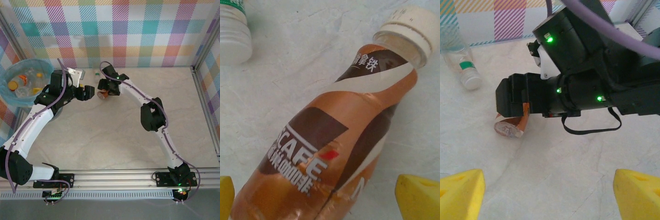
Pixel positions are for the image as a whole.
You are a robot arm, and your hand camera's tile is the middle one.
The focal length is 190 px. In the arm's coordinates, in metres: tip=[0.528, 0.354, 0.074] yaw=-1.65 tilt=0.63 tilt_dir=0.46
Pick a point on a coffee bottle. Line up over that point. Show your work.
Coffee bottle: pixel (337, 137)
Going straight down, the gripper lands at: (314, 185)
Offset right in the picture ≈ 0.012 m
Offset up in the picture ≈ 0.024 m
Picture right, in the arm's axes = (cos(yaw), sin(yaw)) = (cos(-1.65), sin(-1.65)) = (-0.079, -0.997)
Picture up, in the arm's axes = (-sin(yaw), cos(yaw)) = (0.997, -0.079)
Move = offset right * picture right + offset up * picture up = 0.012 * (-0.079, -0.997) + 0.024 * (0.997, -0.079) = (0.023, -0.014) m
Goal = tip + move = (0.528, 0.354) + (0.023, -0.014) = (0.551, 0.340) m
Distance to move = sqrt(0.023^2 + (-0.014)^2) = 0.027 m
Lined up before moving (within 0.02 m)? 0.027 >= 0.02, so no
